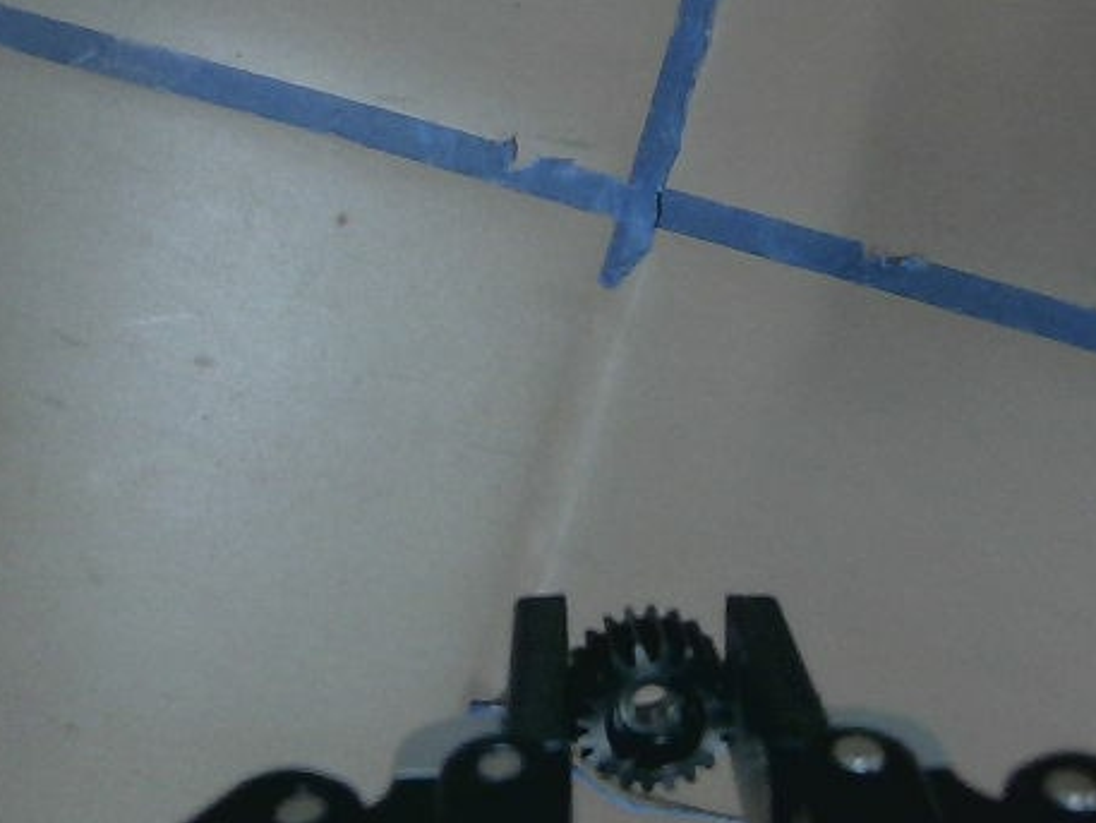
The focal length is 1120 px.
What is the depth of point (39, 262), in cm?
28.2
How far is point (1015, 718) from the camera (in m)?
0.292
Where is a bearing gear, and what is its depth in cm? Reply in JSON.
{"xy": [646, 675], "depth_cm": 14.2}
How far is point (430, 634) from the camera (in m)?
0.295
